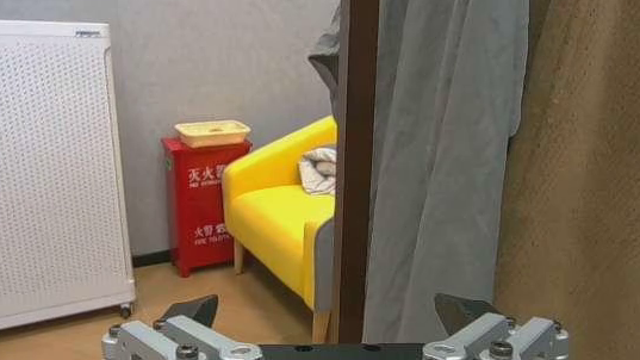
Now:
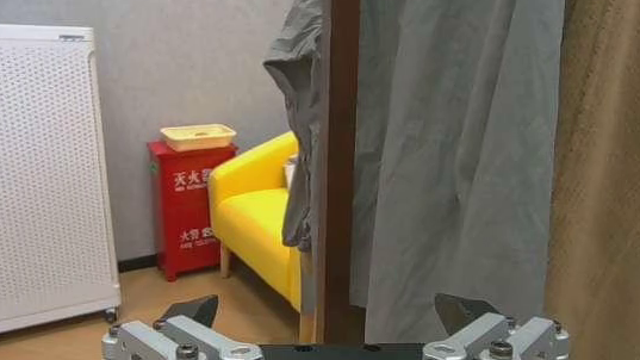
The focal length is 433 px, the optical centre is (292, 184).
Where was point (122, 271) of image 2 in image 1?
[136, 266]
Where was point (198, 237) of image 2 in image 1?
[212, 233]
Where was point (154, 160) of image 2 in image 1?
[168, 156]
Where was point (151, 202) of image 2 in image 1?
[166, 198]
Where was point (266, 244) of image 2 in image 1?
[279, 241]
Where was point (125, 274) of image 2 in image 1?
[140, 269]
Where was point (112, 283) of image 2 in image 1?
[127, 278]
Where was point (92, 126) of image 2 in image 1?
[107, 122]
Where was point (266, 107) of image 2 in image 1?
[280, 104]
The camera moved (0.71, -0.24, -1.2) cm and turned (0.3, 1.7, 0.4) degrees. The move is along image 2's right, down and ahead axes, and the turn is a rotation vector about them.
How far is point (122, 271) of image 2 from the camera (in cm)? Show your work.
Same point in image 1: (136, 266)
Lens distortion: small
Without the rotation = (136, 266) rotated by (-0.3, -1.7, -0.4) degrees = (122, 270)
Shift in y = 270 − 271 = -1 px, too small to triangulate
Estimated depth ≈ 202.7 cm
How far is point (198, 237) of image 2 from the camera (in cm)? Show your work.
Same point in image 1: (212, 233)
Lens distortion: small
Without the rotation = (212, 233) rotated by (-0.3, -1.7, -0.4) degrees = (199, 236)
Shift in x = 199 − 198 = 1 px, too small to triangulate
Estimated depth ≈ 195.5 cm
